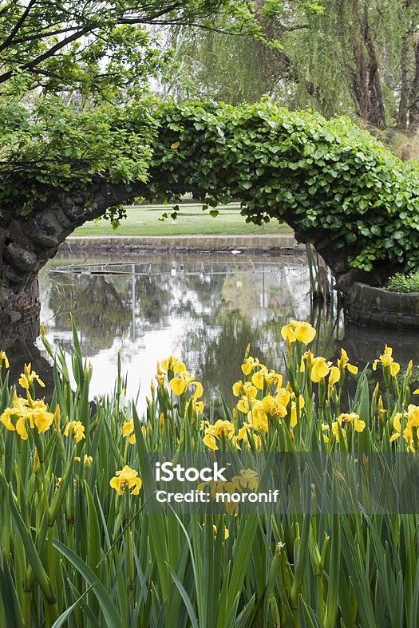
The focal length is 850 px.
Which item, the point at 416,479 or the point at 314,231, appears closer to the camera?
the point at 416,479

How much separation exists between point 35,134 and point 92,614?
8514 mm

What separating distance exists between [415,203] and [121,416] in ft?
29.5

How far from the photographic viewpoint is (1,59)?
9.83m

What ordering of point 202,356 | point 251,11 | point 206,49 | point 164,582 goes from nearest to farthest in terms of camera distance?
point 164,582 → point 202,356 → point 251,11 → point 206,49

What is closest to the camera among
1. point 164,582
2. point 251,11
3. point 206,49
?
point 164,582

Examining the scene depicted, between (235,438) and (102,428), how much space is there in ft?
0.95

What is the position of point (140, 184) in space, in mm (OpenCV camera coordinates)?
(-902, -1677, 11063)

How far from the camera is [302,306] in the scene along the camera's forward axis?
499 inches

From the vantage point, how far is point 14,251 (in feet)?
37.3

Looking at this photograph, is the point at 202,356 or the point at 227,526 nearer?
the point at 227,526

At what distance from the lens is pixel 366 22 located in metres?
21.8

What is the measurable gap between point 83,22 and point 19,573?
8.45 metres

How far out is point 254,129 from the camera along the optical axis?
1071cm

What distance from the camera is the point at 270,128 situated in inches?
419

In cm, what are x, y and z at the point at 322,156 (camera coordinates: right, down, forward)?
(141, -196, 1065)

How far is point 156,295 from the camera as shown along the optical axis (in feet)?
46.2

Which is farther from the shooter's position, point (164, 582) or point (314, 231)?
point (314, 231)

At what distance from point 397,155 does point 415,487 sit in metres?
13.6

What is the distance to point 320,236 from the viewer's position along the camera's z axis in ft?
36.9

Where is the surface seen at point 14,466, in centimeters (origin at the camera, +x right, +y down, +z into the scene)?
(-35, 27, 150)

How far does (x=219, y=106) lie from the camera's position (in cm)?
1094

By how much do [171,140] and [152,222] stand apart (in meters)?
21.5
